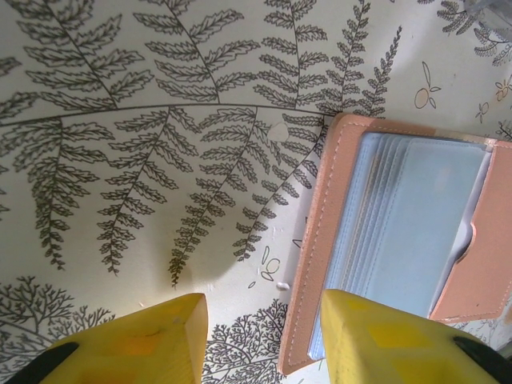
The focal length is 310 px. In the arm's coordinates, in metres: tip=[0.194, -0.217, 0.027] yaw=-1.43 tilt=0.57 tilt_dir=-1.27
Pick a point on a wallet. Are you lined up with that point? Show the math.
Wallet: pixel (410, 224)
Spot straight below the gripper: (240, 280)
Offset right in the image ≈ 0.066 m
Offset up in the image ≈ 0.010 m
Image right, in the arm's axes = (cos(yaw), sin(yaw)) = (cos(-1.43), sin(-1.43)) = (0.140, -0.990)
Image up, in the arm's axes = (-sin(yaw), cos(yaw)) = (0.990, 0.140)
Move = offset right × image right + offset up × image up = 0.066 × (0.140, -0.990) + 0.010 × (0.990, 0.140) = (0.019, -0.064) m
New position = tip + move = (0.194, -0.217) + (0.019, -0.064) = (0.213, -0.281) m
Distance to move = √(0.019² + (-0.064)²) = 0.067 m
Lined up (within 0.02 m)? 0.067 ≥ 0.02, so no
